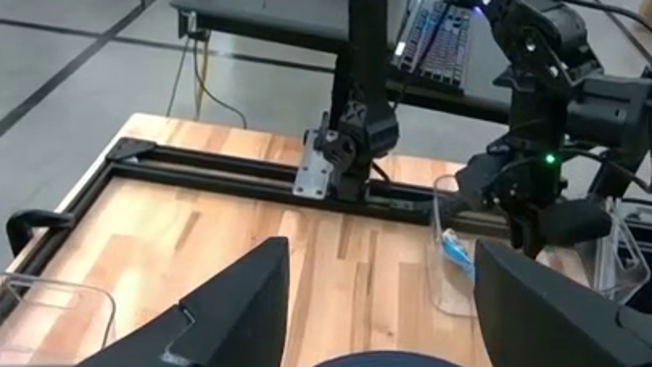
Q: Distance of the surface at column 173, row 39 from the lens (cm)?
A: 313.2 cm
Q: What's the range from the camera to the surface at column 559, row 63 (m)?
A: 0.475 m
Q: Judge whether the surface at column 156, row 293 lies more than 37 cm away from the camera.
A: yes
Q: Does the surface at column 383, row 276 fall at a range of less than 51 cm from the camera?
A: no
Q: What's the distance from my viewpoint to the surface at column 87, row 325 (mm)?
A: 601 mm
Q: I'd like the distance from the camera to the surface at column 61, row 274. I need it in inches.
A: 25.7 in
